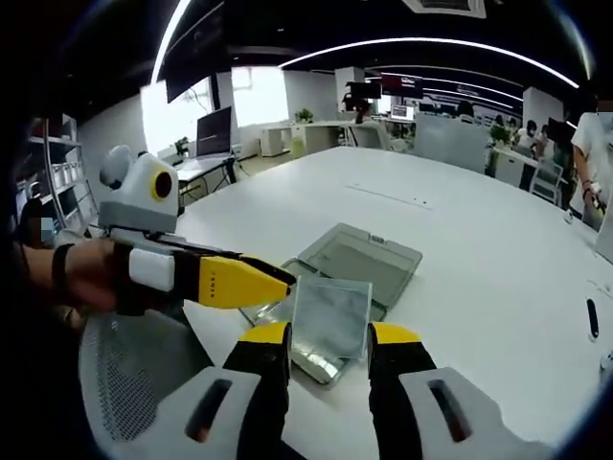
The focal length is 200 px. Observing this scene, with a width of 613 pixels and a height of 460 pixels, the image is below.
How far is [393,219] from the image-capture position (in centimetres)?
46.3

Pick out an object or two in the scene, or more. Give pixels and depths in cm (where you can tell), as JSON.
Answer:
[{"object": "dual guide fixture", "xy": [356, 260], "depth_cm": 30.6}, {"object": "white table", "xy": [479, 240], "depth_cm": 36.6}, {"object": "divider", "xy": [331, 316]}]

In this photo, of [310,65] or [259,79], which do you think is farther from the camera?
[310,65]

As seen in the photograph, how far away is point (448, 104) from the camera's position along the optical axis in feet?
12.281

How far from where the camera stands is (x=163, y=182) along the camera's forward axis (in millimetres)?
124

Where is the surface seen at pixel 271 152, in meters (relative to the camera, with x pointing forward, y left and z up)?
(4.307, 1.174, 1.865)

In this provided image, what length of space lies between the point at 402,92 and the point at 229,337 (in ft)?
10.706

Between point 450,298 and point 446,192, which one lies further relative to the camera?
point 446,192

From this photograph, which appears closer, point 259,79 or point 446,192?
point 446,192

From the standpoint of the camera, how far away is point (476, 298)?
0.248 metres

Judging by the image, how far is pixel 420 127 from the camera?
3.134ft

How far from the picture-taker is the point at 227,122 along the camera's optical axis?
73.5 cm

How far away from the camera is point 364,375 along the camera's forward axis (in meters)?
0.190

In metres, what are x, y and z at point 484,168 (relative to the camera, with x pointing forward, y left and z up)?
(0.841, -0.931, 0.376)

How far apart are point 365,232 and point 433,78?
616.2cm

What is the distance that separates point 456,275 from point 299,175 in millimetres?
671

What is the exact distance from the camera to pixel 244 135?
415.6cm

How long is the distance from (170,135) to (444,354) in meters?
4.686
